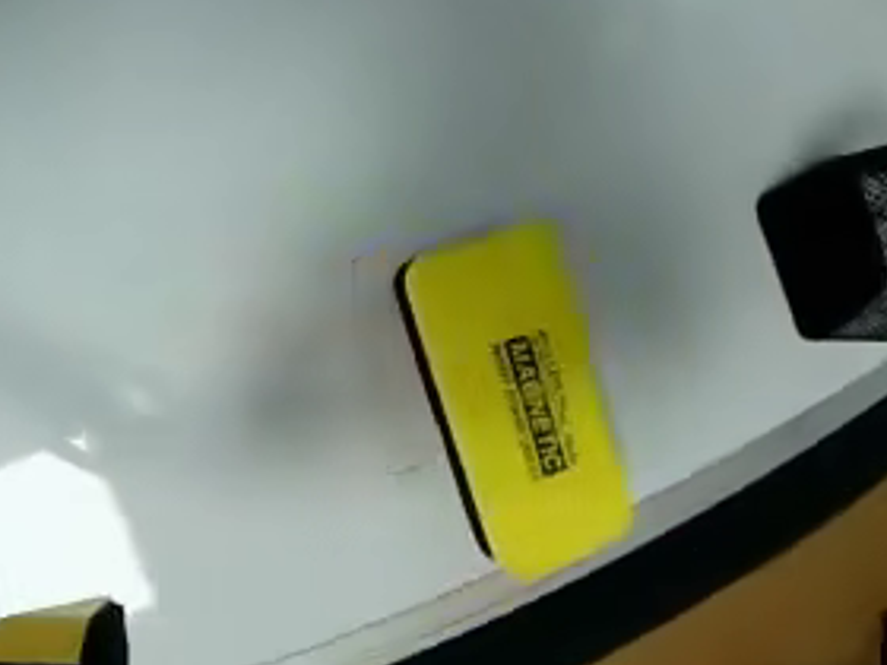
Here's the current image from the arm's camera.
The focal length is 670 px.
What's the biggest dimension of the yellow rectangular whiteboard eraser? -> 108 mm
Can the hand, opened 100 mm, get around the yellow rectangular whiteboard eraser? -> yes
